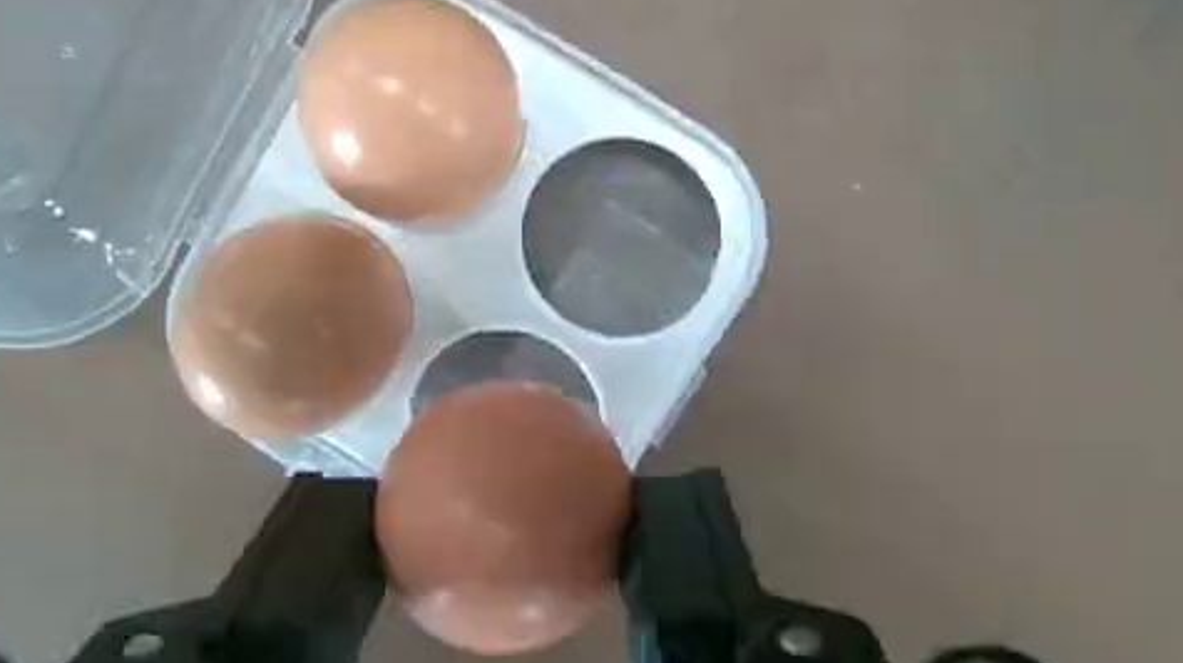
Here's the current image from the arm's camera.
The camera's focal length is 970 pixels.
To grasp the egg, the gripper must open about 3.3 cm.
